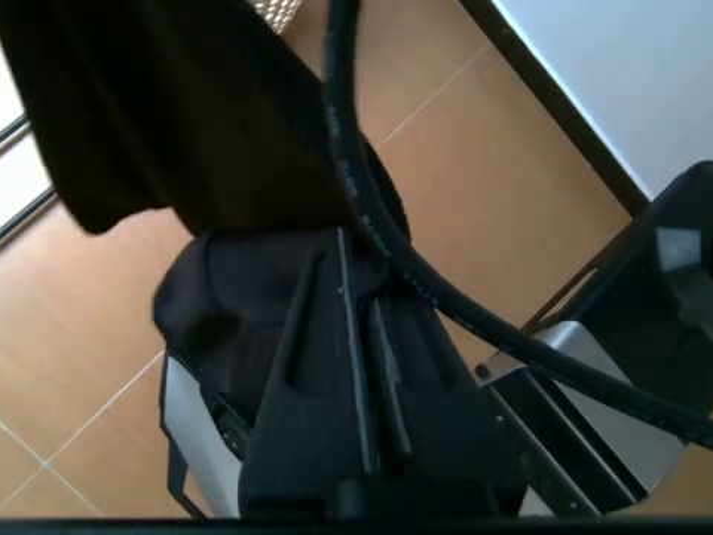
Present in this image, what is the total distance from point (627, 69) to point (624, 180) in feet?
1.170

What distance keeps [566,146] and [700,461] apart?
102.3cm

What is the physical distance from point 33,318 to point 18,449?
0.961ft

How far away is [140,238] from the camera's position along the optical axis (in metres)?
1.129

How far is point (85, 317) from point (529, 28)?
1393 millimetres

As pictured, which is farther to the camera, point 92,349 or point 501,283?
point 501,283

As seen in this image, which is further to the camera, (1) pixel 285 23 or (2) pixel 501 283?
(2) pixel 501 283

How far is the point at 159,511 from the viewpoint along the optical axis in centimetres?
108.7

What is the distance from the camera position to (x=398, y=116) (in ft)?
4.452

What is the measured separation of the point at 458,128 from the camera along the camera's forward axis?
4.641 ft

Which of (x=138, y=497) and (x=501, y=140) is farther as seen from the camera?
(x=501, y=140)

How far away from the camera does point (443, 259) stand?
54.36 inches

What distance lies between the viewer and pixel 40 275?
1.055 m

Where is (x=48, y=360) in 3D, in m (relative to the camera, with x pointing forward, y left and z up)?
(1.046, 0.705, -0.213)

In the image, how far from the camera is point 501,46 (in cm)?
145.8

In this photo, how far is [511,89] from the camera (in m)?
1.478

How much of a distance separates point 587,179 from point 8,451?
1.732 meters

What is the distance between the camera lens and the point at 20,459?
1.013 metres

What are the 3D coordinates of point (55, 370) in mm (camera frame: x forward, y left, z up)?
(1050, 689, -237)

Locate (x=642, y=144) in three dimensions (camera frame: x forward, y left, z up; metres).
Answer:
(1.400, -0.789, 0.340)

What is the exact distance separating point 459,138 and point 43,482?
4.492 feet
